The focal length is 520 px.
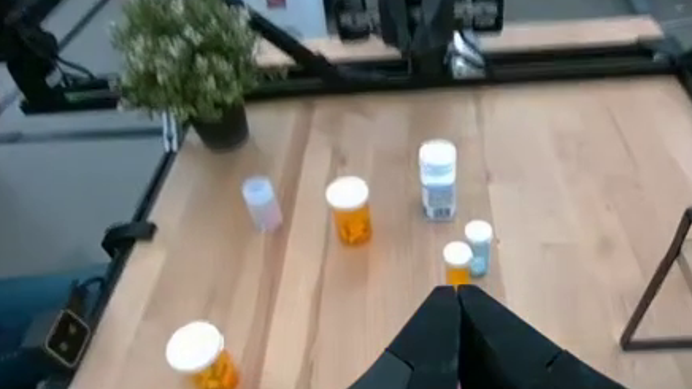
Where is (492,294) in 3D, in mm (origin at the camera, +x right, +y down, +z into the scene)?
(148, 101, 500)

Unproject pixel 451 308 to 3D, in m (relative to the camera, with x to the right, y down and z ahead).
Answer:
(0.019, 0.020, 0.090)

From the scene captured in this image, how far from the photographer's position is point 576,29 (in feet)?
2.69

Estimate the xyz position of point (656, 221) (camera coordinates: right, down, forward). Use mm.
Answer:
(342, 29, 531)

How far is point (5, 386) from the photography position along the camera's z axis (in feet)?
2.60

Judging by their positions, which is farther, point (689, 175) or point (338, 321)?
point (689, 175)

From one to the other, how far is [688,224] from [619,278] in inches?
7.42

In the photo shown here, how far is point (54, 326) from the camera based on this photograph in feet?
1.62

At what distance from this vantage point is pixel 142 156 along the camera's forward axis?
83.62 inches

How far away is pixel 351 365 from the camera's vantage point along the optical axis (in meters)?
0.47

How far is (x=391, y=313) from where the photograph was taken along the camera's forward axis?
0.50 metres

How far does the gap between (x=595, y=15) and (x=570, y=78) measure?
208.7cm

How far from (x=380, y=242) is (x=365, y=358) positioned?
0.14 metres

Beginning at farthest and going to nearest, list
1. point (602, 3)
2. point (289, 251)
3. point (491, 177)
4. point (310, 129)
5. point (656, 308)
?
point (602, 3)
point (310, 129)
point (491, 177)
point (289, 251)
point (656, 308)

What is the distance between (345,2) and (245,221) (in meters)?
0.27

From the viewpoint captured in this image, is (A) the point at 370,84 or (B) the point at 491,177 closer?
(B) the point at 491,177

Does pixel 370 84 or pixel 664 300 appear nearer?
pixel 664 300

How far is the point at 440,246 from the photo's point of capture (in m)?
0.56

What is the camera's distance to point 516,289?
49.9cm

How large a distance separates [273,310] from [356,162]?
232mm

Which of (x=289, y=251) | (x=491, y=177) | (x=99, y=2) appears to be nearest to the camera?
(x=289, y=251)

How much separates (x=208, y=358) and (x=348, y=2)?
379 mm

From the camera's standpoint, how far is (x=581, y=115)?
0.68 meters
